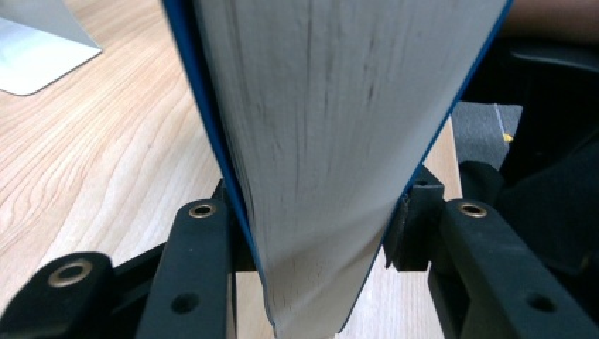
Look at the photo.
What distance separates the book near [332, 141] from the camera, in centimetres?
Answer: 5.7 centimetres
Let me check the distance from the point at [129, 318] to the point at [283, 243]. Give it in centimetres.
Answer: 3.6 centimetres
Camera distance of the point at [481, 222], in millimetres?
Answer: 70 millimetres
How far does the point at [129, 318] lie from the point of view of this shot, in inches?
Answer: 2.4 inches
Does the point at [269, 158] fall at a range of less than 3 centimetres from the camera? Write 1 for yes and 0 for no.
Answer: 0
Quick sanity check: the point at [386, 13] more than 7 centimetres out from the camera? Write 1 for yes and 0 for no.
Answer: 0
